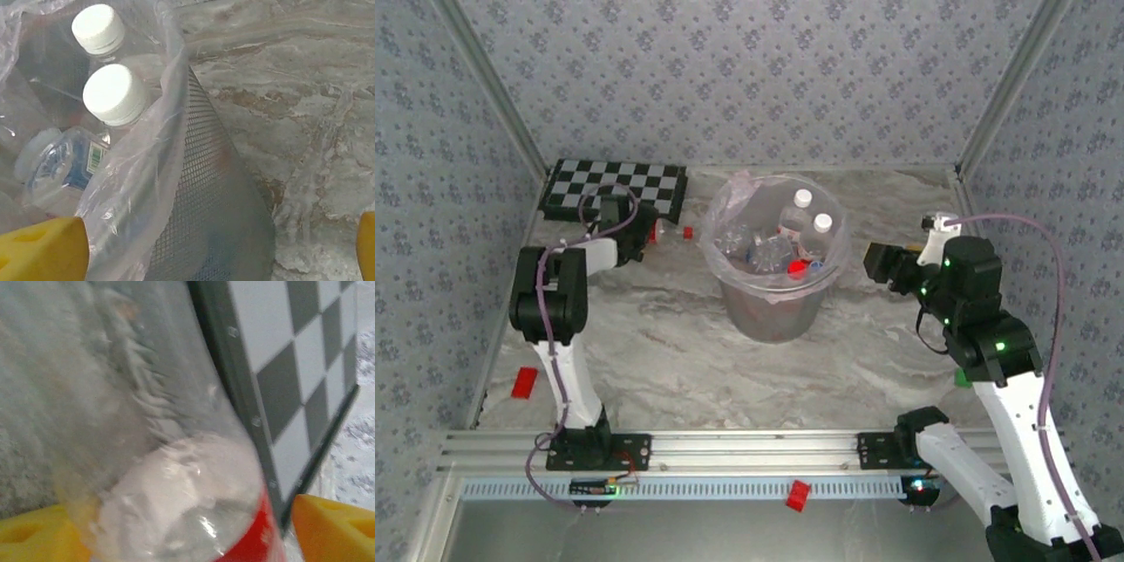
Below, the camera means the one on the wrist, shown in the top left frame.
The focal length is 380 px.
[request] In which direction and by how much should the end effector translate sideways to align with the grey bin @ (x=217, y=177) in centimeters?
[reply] Left 0.1 centimeters
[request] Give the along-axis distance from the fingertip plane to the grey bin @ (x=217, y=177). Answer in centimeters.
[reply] 13.6 centimeters
